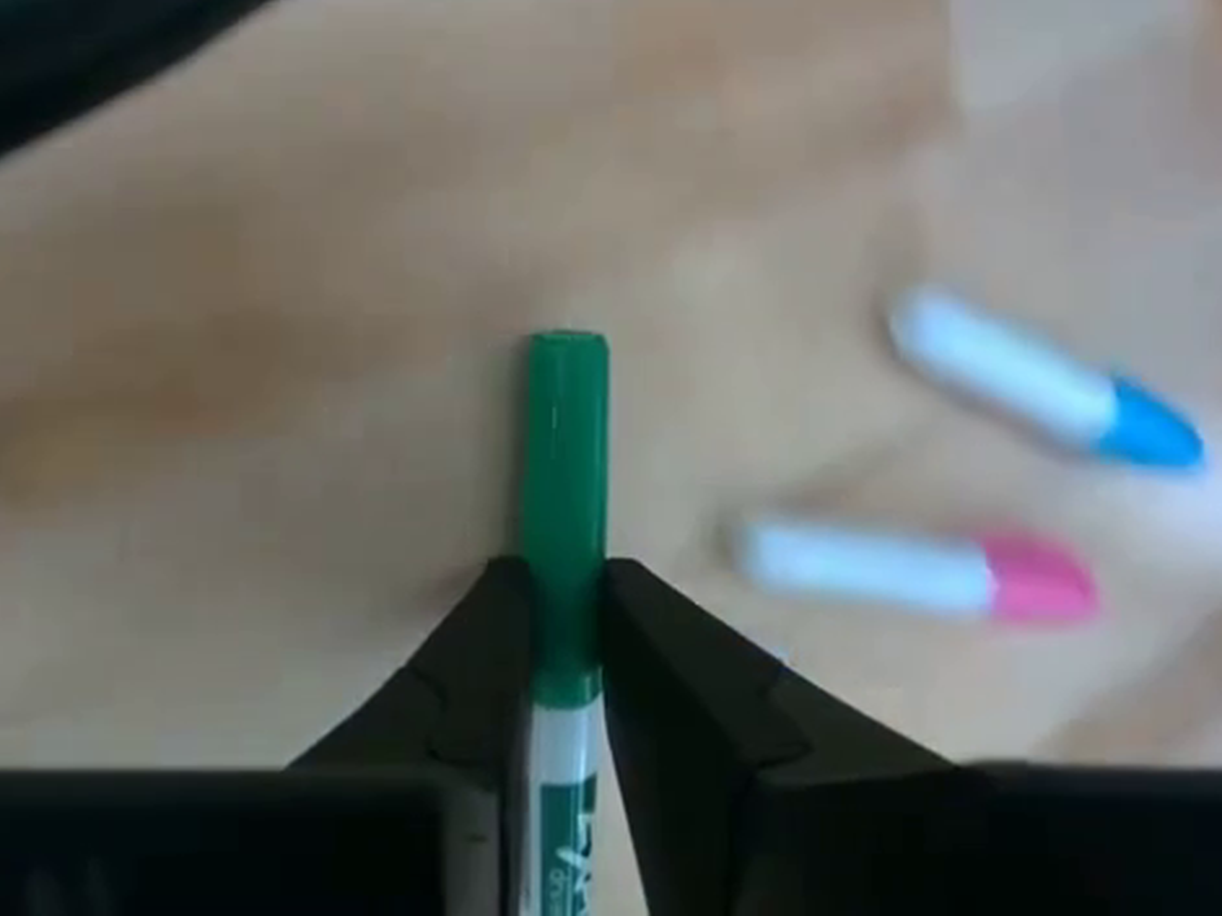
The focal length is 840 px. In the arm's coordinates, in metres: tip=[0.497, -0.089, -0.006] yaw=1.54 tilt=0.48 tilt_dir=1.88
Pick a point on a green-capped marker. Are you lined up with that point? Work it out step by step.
Green-capped marker: at (564, 476)
Where the gripper would land: (564, 599)
Gap right in the image: about -0.004 m
Gap up in the image: about 0.018 m
Image right, in the arm's axes = (cos(yaw), sin(yaw)) = (cos(1.54), sin(1.54)) = (0.031, 1.000)
Image up, in the arm's axes = (-sin(yaw), cos(yaw)) = (-1.000, 0.031)
Move = gap right * image right + gap up * image up = -0.004 * (0.031, 1.000) + 0.018 * (-1.000, 0.031) = (-0.018, -0.003) m
New position = tip + move = (0.497, -0.089) + (-0.018, -0.003) = (0.479, -0.092) m
Length of the move = sqrt((-0.018)^2 + (-0.003)^2) = 0.018 m
Lined up (within 0.02 m)? 0.018 < 0.02, so yes
